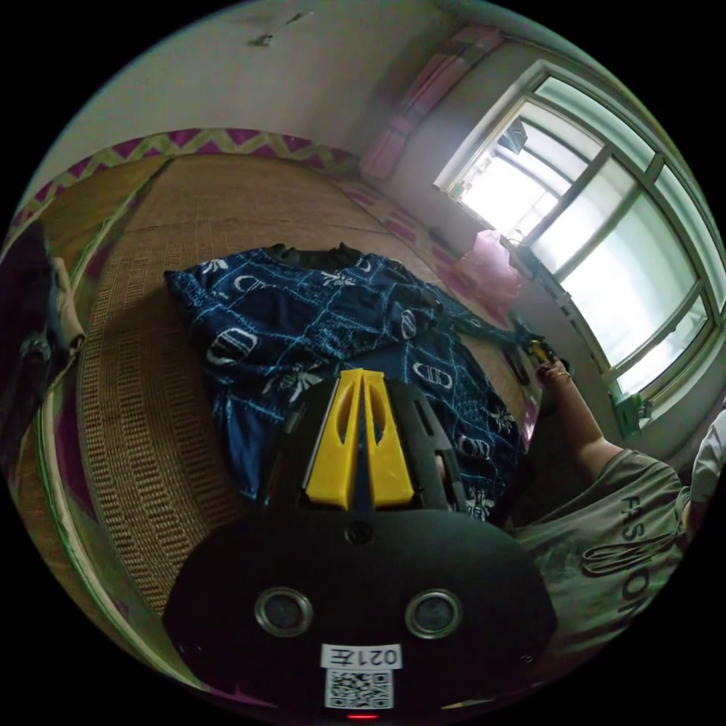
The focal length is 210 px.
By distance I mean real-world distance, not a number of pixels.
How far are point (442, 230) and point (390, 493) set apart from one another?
2003 millimetres

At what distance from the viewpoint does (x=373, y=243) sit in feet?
2.69

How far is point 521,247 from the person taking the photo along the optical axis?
1205mm

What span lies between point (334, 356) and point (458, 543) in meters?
0.37

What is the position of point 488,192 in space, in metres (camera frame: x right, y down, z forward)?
(1.133, -1.640, 1.380)

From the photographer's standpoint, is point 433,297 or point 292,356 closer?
point 292,356

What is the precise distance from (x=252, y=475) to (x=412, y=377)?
0.36 m

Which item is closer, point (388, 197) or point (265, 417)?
point (265, 417)

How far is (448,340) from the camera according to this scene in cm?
62.2

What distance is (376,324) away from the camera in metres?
0.50

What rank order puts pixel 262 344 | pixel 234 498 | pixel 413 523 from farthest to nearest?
1. pixel 262 344
2. pixel 234 498
3. pixel 413 523

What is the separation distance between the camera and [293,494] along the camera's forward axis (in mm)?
59

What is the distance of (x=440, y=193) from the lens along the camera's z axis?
4.671ft

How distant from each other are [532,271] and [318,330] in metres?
1.66

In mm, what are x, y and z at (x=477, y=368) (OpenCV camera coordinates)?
(344, 0, 616)

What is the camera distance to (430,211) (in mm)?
1532

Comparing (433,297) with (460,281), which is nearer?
(433,297)

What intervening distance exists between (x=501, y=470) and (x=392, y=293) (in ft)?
1.89

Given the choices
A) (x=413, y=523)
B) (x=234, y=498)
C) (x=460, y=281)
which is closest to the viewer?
(x=413, y=523)

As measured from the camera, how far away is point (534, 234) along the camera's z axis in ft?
3.88

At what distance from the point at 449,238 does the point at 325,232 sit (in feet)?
4.28

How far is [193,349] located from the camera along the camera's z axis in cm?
28.4

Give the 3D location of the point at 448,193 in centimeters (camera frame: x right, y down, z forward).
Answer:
(71.0, -152.2, 140.9)
